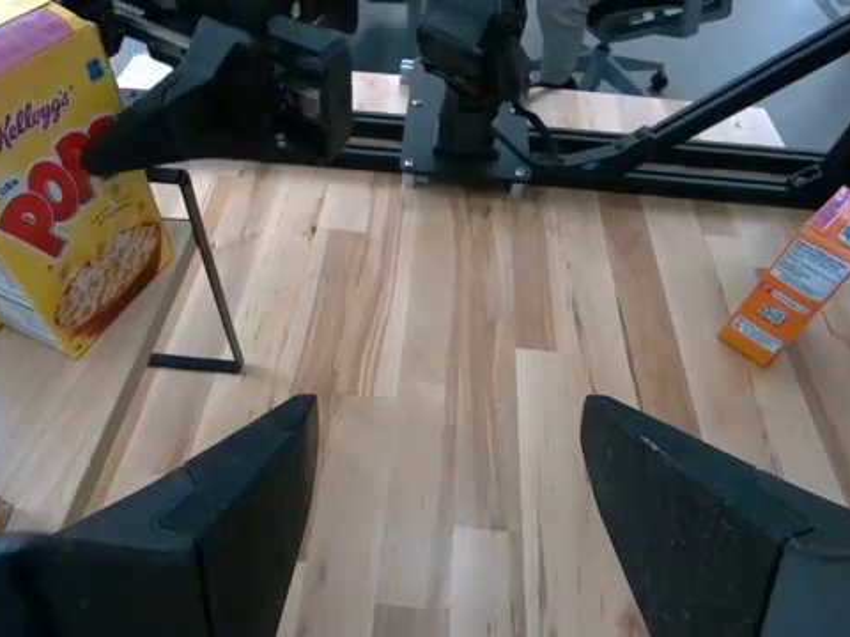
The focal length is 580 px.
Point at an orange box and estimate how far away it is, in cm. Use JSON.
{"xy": [845, 230], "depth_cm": 36.8}
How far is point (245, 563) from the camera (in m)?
0.07
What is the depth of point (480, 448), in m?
0.40
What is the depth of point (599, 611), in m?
0.34
